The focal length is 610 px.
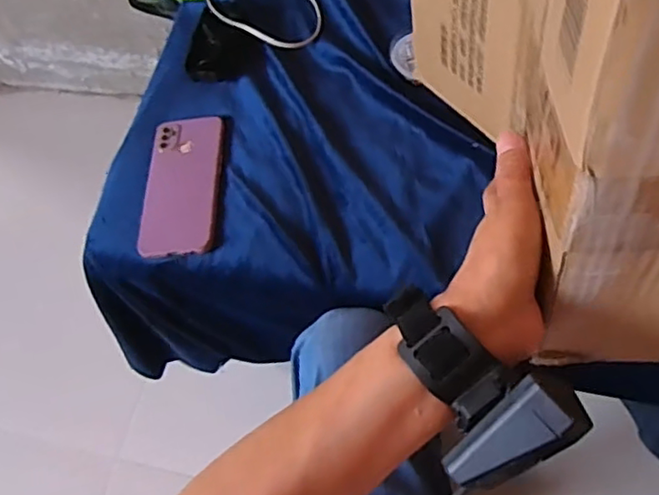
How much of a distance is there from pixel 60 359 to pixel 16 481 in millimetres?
343

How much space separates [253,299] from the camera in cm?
59.4

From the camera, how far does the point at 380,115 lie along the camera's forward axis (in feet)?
2.027

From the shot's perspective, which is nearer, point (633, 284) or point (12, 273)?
point (633, 284)

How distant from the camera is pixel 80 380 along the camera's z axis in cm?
175.4

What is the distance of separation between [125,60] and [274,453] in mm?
1165

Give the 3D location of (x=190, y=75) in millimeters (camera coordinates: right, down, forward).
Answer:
(-153, -189, 665)

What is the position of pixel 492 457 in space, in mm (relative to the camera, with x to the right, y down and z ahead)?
(80, 104, 307)

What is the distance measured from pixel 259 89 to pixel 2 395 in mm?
1337

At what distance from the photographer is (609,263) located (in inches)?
12.02

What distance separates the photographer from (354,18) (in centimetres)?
69.0

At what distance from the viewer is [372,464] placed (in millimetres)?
328

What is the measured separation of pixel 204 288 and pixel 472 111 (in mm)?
305

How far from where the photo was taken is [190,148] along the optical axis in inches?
25.31

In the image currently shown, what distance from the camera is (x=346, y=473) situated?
32.5cm

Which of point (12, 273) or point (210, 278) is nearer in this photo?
point (210, 278)

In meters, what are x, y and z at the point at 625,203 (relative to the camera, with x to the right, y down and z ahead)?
(0.128, -0.019, 0.273)

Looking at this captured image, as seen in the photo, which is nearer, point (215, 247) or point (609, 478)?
point (215, 247)

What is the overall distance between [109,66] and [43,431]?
1.033 m

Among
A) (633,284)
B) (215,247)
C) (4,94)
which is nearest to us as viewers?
(633,284)

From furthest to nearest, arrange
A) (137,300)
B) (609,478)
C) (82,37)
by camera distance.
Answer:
1. (82,37)
2. (609,478)
3. (137,300)

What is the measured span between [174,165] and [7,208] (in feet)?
3.629

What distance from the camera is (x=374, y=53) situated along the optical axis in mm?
651
